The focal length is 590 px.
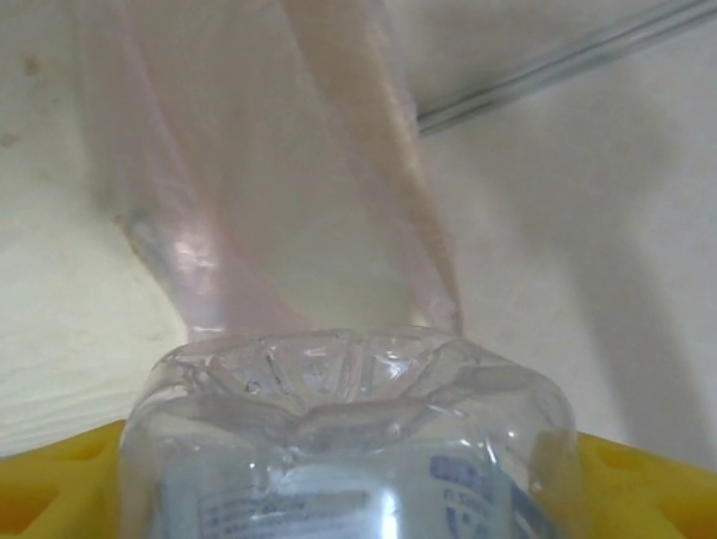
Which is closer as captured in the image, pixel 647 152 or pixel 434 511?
pixel 434 511

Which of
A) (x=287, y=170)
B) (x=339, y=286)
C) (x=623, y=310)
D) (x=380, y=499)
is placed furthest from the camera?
(x=623, y=310)

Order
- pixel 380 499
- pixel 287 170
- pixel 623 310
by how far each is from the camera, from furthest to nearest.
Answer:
pixel 623 310 → pixel 287 170 → pixel 380 499

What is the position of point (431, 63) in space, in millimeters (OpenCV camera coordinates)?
(99, -279, 802)

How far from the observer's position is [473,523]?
6.6cm

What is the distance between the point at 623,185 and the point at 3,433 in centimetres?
75.3

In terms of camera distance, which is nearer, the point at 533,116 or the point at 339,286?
the point at 339,286

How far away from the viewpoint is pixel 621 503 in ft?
0.226

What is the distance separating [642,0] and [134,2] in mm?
805

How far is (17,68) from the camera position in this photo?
0.184 m

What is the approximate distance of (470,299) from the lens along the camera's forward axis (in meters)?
0.809

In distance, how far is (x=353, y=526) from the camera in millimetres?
63

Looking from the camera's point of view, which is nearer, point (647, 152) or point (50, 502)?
point (50, 502)

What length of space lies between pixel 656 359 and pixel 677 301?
7.7cm

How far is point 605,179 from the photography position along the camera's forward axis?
2.602ft

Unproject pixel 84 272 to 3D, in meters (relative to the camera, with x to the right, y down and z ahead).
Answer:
(-0.091, 0.001, 0.194)

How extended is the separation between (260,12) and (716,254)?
73.3 centimetres

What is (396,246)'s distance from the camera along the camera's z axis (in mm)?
179

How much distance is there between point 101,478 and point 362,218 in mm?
113

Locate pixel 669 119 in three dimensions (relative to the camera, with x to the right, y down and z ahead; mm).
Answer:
(413, -199, 786)

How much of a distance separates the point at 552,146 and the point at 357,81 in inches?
20.23

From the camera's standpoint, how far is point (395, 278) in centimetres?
18.5

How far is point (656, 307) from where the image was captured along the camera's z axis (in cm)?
72.9
